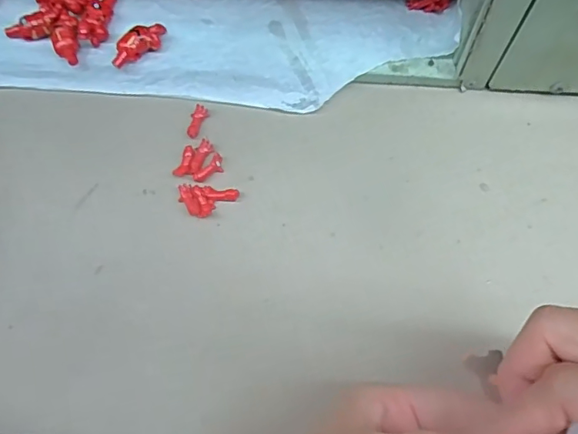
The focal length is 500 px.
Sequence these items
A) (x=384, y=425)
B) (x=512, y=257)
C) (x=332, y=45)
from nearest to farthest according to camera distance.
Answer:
(x=384, y=425)
(x=512, y=257)
(x=332, y=45)

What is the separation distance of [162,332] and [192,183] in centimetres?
9.4

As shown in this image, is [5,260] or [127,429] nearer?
[127,429]

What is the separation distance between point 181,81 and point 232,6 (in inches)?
2.53

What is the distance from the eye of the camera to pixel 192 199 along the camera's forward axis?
0.314 m

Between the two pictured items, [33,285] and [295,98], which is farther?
[295,98]

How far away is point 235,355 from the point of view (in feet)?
0.955

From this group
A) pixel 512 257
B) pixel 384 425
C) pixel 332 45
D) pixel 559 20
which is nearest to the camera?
pixel 384 425

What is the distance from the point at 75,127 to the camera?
33.6 cm

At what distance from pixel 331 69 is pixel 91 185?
0.175 metres

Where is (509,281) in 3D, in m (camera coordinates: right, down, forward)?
(0.131, 0.038, 0.297)

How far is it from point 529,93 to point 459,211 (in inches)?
3.95

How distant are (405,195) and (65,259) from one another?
0.217 m

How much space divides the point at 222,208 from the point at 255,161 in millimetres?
39

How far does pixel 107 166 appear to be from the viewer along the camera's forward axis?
0.329 metres

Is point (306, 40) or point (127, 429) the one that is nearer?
point (127, 429)

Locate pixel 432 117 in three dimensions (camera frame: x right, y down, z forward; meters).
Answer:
(0.097, -0.067, 0.336)

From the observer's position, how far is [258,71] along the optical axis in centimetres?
33.6

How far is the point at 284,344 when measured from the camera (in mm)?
292

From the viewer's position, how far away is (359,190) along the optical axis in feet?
1.045

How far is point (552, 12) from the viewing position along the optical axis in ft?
0.879

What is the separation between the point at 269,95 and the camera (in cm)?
33.9

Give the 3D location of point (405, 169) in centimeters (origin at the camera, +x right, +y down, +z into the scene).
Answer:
(7.5, -3.0, 32.1)
